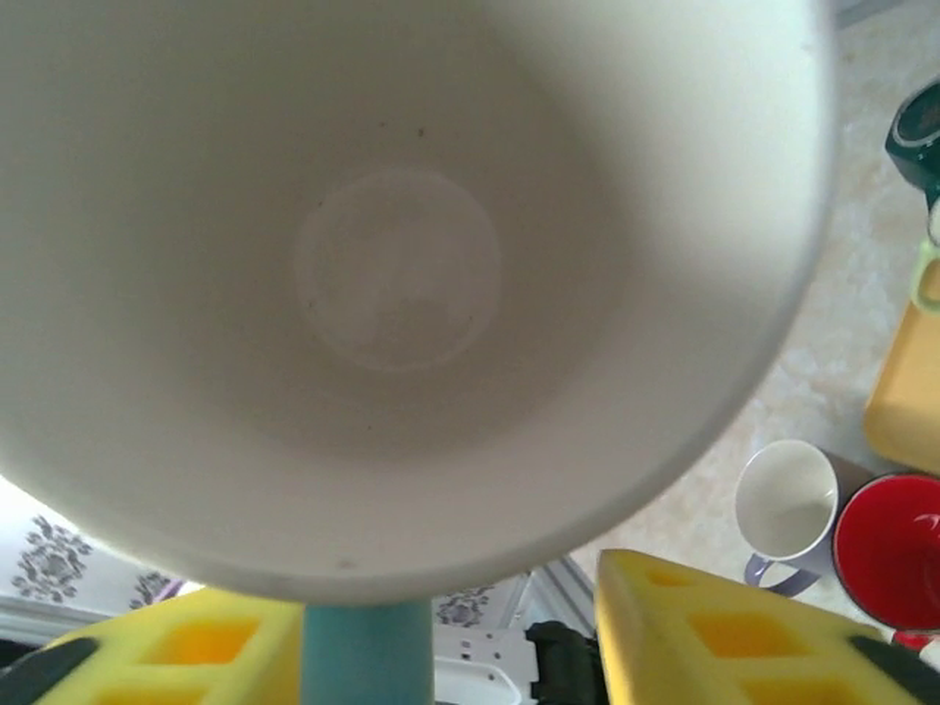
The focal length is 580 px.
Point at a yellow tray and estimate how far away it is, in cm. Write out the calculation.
Location: (902, 411)
Edge pixels: (901, 322), (901, 463)
Size in the image = 463 − 322 = 141 px
True size ≈ 11.1 cm
Depth = focal length × true size / size in the image = 580 × 11.1 / 141 = 45.7 cm
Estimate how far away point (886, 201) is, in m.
0.512
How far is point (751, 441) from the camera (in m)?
0.561
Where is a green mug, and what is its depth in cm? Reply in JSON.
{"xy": [912, 143], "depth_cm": 37.4}
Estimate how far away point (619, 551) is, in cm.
8.6
